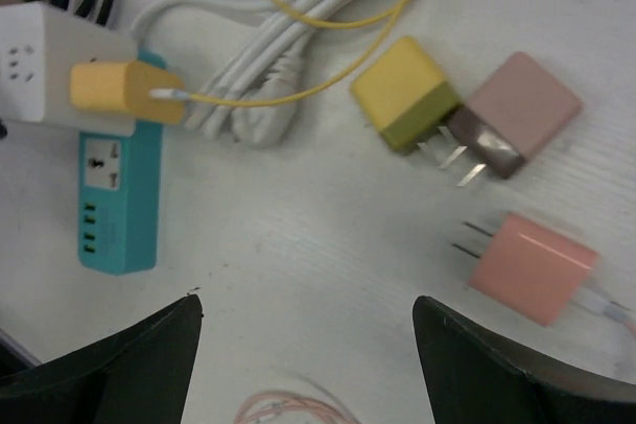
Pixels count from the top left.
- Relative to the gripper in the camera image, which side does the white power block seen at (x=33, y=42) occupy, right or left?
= left
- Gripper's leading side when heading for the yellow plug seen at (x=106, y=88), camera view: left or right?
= left
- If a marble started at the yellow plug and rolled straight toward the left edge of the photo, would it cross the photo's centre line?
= no
